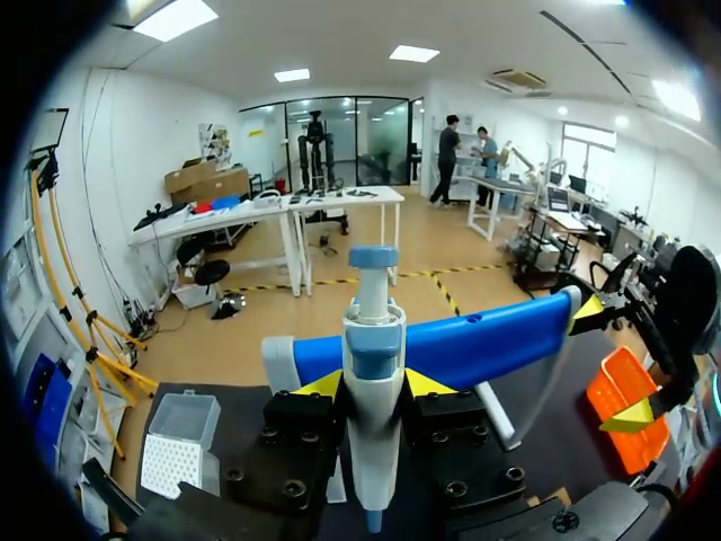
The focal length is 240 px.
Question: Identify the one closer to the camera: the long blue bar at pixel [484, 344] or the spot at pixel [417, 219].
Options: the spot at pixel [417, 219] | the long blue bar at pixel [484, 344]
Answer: the long blue bar at pixel [484, 344]

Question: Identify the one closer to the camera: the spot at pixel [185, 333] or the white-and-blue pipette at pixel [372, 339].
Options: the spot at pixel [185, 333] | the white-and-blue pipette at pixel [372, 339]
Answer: the white-and-blue pipette at pixel [372, 339]

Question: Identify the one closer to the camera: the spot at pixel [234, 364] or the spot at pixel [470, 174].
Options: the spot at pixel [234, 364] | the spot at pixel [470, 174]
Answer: the spot at pixel [234, 364]

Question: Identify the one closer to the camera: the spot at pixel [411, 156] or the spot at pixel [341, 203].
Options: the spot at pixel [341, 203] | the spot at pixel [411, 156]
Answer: the spot at pixel [341, 203]

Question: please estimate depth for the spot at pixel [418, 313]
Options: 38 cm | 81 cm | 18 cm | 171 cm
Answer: 171 cm

